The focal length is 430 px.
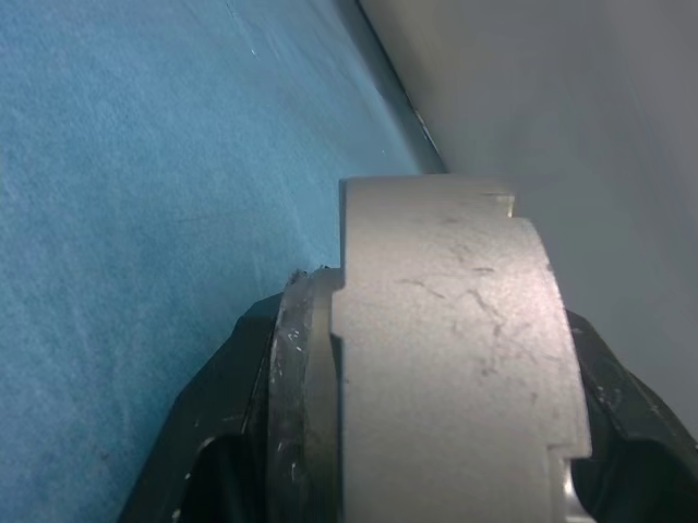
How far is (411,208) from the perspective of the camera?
0.073 metres

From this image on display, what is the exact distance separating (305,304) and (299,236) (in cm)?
11.8

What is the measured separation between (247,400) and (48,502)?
0.044 m

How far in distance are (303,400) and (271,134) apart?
0.172 metres

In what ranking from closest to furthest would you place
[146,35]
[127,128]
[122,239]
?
1. [122,239]
2. [127,128]
3. [146,35]

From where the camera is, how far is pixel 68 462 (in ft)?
0.258

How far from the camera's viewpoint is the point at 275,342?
72 millimetres

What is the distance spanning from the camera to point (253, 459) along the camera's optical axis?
6.4 centimetres

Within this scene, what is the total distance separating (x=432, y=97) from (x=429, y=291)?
50.8cm

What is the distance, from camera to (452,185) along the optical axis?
0.254ft

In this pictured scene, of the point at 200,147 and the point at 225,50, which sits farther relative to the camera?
the point at 225,50

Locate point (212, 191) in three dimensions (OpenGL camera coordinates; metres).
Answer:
(-0.050, 0.027, -0.155)

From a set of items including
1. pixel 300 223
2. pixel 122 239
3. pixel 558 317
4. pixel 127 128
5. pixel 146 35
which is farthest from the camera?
pixel 300 223

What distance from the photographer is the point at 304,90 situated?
0.279 meters

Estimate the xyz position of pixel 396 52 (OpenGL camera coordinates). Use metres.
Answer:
(0.056, 0.260, -0.520)

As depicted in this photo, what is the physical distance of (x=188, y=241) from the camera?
0.437 feet

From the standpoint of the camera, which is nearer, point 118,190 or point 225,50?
point 118,190

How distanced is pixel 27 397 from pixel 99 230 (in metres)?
0.045

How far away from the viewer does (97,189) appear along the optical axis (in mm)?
114

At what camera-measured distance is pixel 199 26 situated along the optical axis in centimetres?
19.8

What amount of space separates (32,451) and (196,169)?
0.338 ft

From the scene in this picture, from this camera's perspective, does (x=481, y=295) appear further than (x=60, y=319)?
No

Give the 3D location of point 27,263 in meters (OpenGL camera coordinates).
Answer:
(-0.069, 0.000, -0.090)
